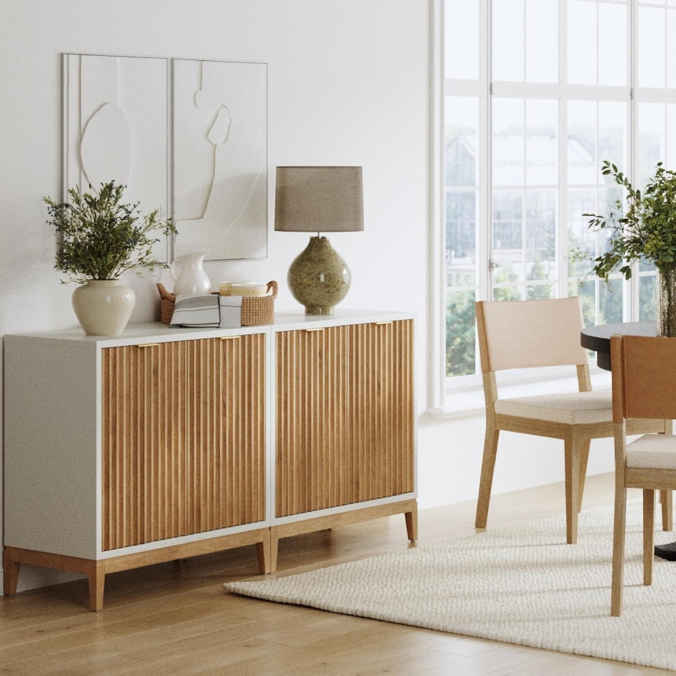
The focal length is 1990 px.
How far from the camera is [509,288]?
9500mm

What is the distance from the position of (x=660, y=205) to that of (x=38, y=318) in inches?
82.9

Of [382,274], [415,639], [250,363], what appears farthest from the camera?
[382,274]

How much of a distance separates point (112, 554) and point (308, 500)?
1093 millimetres

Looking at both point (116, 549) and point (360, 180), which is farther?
point (360, 180)

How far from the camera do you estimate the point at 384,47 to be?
27.4ft

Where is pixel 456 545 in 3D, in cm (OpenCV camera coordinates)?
(45, 78, 746)

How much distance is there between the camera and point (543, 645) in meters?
5.61

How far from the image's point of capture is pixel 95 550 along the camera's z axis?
6.19 metres

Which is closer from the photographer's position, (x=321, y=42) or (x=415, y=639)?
(x=415, y=639)

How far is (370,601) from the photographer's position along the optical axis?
6270 mm

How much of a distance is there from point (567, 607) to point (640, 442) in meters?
0.56

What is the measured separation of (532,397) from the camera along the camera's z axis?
7.87 meters

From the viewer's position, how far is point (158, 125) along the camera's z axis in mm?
7080

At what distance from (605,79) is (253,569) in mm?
3976

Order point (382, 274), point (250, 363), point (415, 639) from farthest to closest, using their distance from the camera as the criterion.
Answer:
1. point (382, 274)
2. point (250, 363)
3. point (415, 639)

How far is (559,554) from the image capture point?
725 centimetres

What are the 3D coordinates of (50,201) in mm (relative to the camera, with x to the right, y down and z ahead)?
(-942, -447, 6514)

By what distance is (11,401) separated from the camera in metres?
6.47

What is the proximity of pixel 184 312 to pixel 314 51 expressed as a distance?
167 centimetres

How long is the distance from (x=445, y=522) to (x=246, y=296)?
1757 millimetres

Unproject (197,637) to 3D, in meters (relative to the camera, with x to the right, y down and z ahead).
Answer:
(-0.41, 0.87, 5.78)
